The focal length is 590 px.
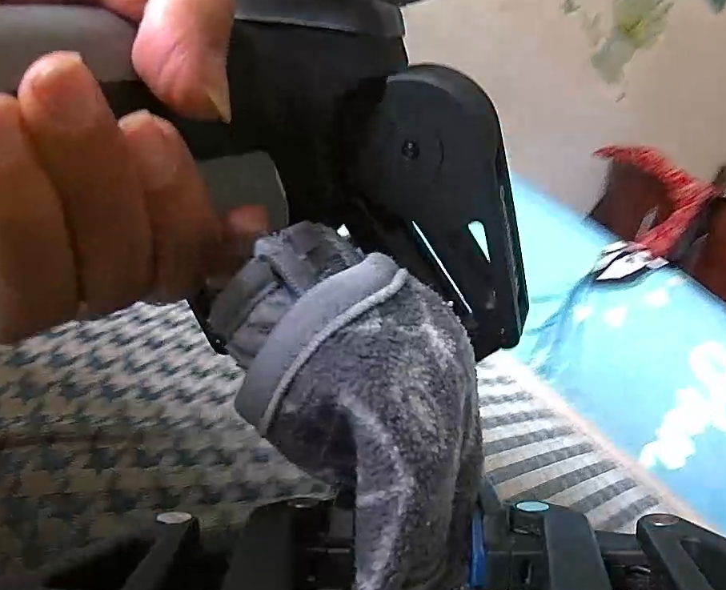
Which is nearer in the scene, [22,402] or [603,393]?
[22,402]

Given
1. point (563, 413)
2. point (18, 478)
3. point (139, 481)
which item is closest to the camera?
point (18, 478)

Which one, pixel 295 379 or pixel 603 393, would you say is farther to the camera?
pixel 603 393

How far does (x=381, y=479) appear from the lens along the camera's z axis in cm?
9.2

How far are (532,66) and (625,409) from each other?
151.3cm

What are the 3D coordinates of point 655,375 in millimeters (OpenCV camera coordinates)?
(260, 69, 486)

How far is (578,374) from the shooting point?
1.709 ft

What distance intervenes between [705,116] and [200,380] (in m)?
2.536

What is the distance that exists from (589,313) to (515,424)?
0.578ft

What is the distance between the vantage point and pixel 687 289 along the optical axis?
50.2cm

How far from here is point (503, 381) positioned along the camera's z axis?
49.0 cm

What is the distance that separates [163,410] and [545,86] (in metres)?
1.809

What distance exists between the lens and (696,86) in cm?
204.7

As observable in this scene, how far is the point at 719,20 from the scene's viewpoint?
193.3 centimetres

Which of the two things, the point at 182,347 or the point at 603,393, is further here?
the point at 603,393

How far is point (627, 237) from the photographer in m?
1.765

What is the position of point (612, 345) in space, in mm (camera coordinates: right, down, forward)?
(229, 44, 515)

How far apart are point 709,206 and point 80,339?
5.399 ft

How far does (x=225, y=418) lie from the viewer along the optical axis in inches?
10.75

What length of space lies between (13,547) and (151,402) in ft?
0.368

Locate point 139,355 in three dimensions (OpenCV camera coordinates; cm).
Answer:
(-11.2, 2.8, 28.4)

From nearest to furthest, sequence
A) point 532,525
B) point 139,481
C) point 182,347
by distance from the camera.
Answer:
1. point 532,525
2. point 139,481
3. point 182,347

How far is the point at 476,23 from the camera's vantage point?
159.4cm
